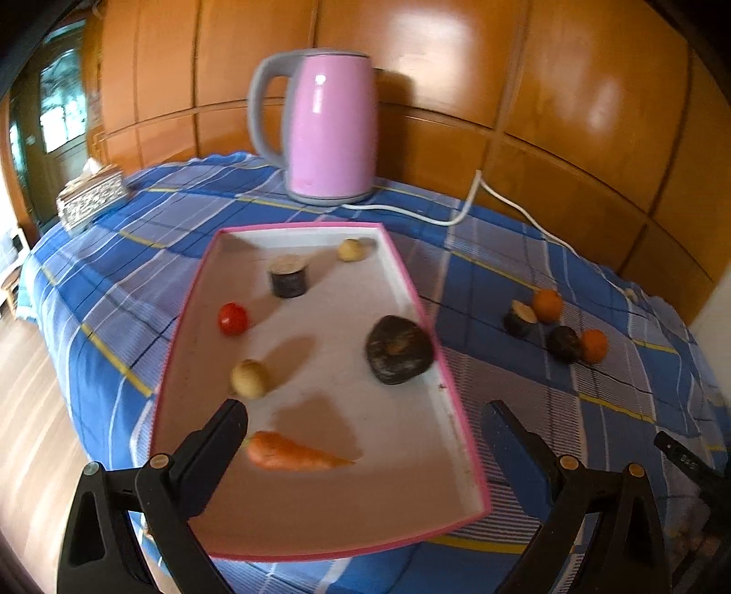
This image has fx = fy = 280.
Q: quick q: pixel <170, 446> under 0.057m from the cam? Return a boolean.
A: false
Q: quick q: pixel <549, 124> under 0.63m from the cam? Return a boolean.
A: true
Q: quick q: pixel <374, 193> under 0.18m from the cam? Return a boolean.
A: false
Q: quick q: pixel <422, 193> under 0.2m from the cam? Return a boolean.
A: false
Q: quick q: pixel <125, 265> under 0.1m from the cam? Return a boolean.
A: false
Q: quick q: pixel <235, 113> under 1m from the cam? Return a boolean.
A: true
